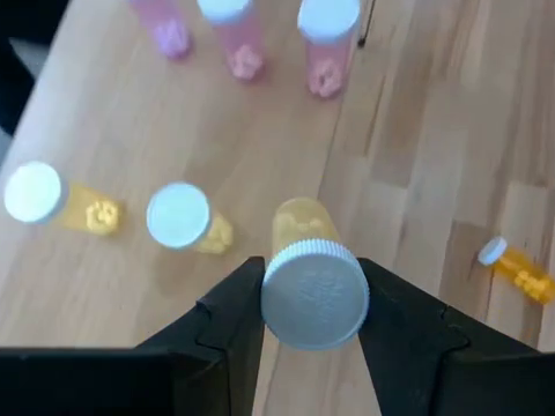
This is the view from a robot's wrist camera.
How far away from the viewer does point (232, 156) sit? (in centimeters)
21.8

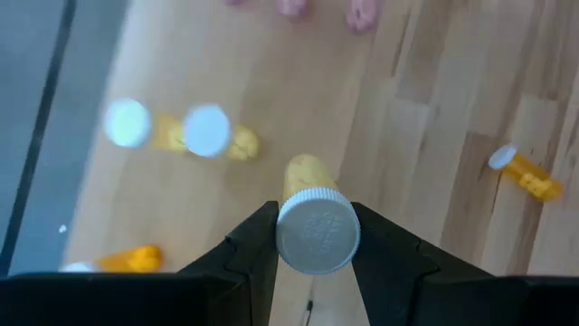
How far away from the viewer does point (418, 221) sit? (in centimeters)
32.2

